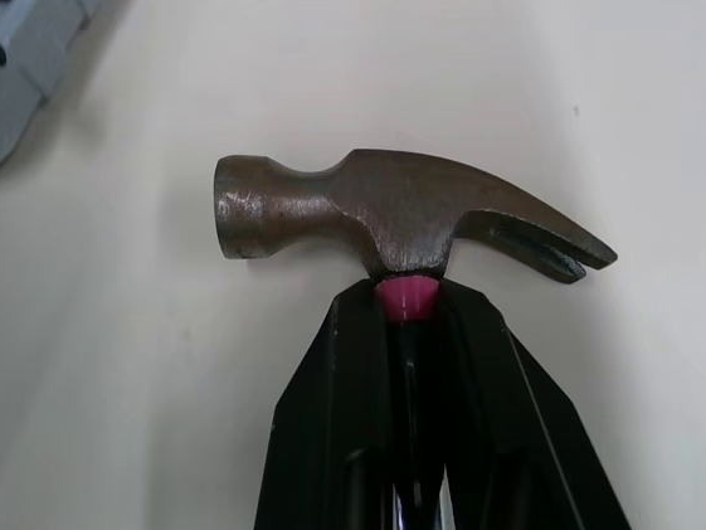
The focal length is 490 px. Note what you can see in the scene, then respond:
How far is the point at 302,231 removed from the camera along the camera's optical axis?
0.314ft

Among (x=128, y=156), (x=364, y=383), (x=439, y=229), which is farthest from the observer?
(x=128, y=156)

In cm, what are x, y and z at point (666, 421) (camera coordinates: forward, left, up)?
(9.6, -6.2, -3.1)

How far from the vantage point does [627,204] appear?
0.112 meters

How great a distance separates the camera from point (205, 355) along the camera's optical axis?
0.334 ft

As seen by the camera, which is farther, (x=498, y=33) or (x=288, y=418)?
(x=498, y=33)

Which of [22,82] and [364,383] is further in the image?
[22,82]

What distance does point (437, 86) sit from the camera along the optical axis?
0.124 metres

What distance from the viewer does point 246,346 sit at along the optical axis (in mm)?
103

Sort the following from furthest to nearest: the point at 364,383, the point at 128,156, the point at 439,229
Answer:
the point at 128,156
the point at 439,229
the point at 364,383

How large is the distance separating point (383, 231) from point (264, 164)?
0.089 feet

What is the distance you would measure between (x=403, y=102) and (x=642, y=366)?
81mm

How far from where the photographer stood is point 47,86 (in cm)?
11.5

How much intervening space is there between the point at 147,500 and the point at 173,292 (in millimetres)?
40

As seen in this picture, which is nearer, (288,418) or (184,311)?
(288,418)

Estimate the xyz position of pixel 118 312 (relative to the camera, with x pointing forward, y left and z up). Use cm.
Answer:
(10.4, 5.0, -1.0)

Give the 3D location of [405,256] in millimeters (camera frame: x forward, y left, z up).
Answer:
(92, -10, 2)

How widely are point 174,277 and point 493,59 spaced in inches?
3.80

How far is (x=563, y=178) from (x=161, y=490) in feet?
0.356

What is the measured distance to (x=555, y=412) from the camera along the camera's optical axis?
0.064 metres

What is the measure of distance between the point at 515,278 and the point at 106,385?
8.9cm

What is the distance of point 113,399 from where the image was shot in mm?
98

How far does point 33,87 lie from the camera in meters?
0.111
